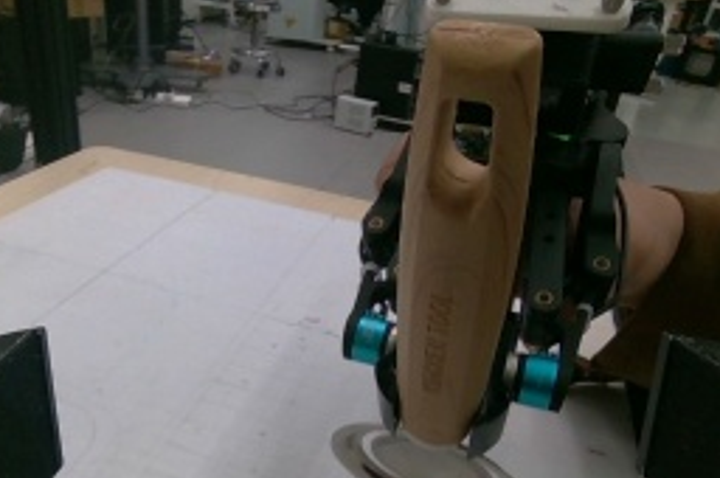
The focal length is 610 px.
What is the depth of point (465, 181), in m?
0.127
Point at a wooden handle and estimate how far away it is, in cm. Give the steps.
Location: (468, 198)
Edge pixels: (403, 226), (518, 240)
Span in pixels = √((518 - 403)² + (240 - 226)²) = 116 px
Real span ≈ 2.5 cm
Depth = focal length × real span / span in pixels = 610 × 2.5 / 116 = 13.1 cm
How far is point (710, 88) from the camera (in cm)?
467.6
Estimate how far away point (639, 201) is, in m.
0.263
